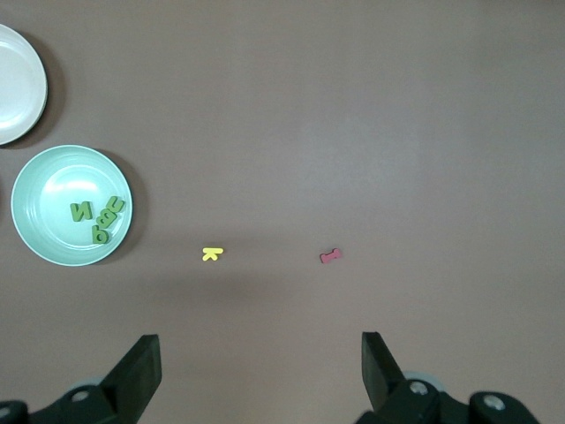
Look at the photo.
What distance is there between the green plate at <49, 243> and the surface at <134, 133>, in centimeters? approx. 23 centimeters
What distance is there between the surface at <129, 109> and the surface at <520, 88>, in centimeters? approx. 65 centimeters
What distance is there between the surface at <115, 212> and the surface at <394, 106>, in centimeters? approx. 50 centimeters
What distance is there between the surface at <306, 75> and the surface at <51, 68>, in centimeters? approx. 43 centimeters
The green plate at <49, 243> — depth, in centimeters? approx. 57 centimeters
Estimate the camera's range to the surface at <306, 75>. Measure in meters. approx. 0.57 meters
